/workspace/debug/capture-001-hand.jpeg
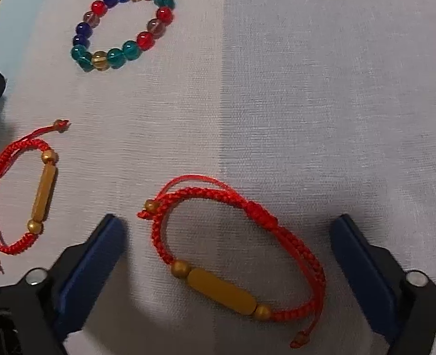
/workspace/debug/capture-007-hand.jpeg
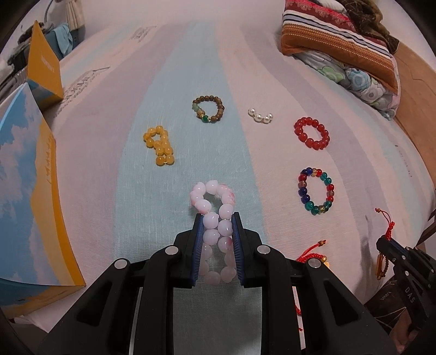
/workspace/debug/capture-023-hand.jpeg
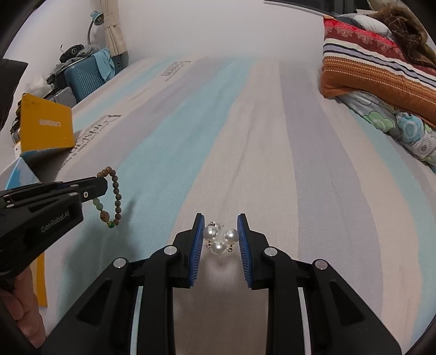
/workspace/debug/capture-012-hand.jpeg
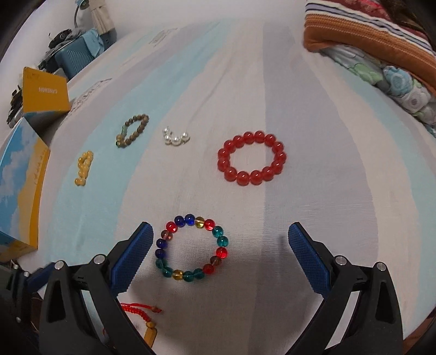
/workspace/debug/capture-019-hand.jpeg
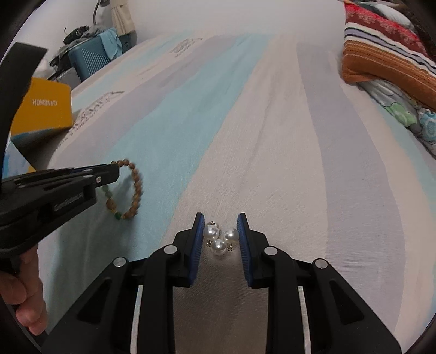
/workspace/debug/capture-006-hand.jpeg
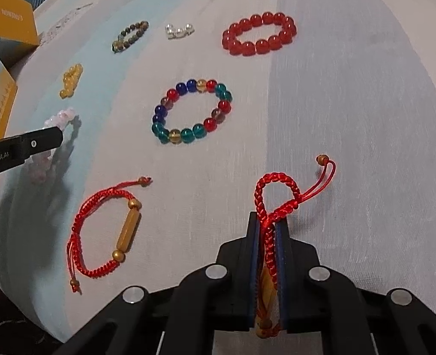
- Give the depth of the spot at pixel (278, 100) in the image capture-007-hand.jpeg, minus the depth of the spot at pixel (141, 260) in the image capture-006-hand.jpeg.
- 12.8 cm.
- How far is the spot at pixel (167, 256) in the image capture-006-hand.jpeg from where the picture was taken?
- 16.0 cm.
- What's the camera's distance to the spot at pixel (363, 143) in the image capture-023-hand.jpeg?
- 34.1 cm.
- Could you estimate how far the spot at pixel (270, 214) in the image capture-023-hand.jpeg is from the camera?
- 20.6 cm.
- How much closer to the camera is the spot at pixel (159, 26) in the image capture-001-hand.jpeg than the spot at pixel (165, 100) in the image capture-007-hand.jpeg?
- 10.0 cm.
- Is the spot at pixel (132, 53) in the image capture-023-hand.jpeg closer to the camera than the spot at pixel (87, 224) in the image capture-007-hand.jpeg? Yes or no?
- No.
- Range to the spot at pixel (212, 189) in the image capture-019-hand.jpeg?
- 17.2 cm.
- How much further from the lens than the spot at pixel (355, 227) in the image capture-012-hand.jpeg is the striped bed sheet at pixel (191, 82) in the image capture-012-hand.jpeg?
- 16.2 cm.
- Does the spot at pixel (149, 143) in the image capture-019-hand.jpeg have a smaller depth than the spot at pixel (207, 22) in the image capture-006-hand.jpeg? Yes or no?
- Yes.
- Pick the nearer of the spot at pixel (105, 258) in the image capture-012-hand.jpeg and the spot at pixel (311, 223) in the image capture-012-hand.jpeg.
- The spot at pixel (105, 258) in the image capture-012-hand.jpeg.
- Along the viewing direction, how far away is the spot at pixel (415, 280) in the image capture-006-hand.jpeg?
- 11.2 cm.
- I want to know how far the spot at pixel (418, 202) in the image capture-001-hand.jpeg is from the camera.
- 10.4 cm.
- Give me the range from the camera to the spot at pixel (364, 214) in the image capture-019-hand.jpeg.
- 14.6 cm.
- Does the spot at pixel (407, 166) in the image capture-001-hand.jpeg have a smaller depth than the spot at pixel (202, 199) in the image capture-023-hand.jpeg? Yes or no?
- Yes.
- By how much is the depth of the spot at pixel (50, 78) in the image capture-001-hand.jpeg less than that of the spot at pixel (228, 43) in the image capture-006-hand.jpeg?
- 9.1 cm.
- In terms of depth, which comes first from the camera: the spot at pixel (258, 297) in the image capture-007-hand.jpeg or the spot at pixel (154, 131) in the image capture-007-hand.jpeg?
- The spot at pixel (258, 297) in the image capture-007-hand.jpeg.
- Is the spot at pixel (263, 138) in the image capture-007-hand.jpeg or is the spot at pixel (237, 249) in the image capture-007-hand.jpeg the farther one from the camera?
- The spot at pixel (263, 138) in the image capture-007-hand.jpeg.
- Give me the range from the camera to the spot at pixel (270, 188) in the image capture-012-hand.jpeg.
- 16.8 cm.
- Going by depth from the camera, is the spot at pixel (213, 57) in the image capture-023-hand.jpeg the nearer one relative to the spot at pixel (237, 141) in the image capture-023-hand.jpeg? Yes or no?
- No.
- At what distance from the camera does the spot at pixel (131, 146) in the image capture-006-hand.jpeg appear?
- 21.0 cm.
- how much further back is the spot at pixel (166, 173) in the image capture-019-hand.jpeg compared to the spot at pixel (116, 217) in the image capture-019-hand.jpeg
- 3.5 cm.
